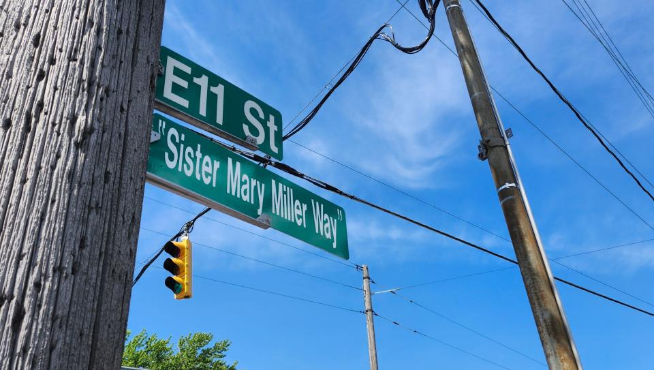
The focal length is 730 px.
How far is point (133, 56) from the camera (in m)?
1.868
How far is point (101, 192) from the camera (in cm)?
170.2
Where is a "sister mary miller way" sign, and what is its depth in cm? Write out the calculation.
Pixel: (241, 187)
Opposite edges: (150, 144), (346, 238)
Span in the image = √((346 − 150)² + (238 − 144)²) = 217 px
Actual span ≈ 92.0 cm
Distance = focal length × actual span / span in the image = 730 × 92.0 / 217 = 309.5 cm
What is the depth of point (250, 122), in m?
3.333
